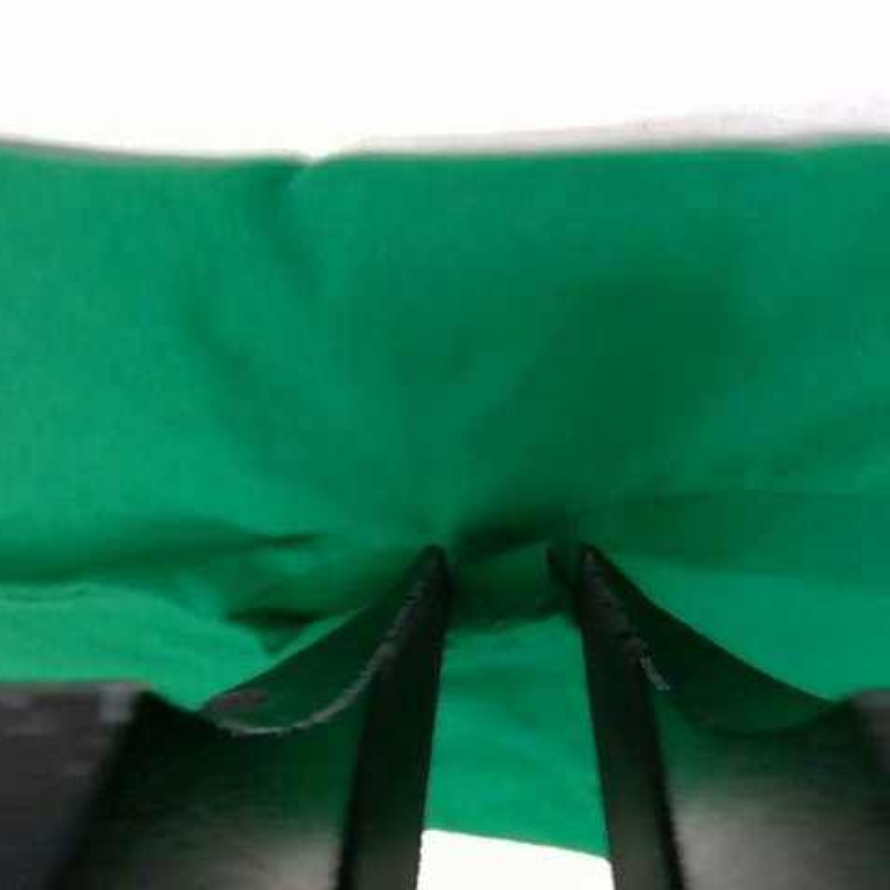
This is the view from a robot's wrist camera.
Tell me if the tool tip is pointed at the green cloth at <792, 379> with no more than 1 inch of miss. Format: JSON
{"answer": false}
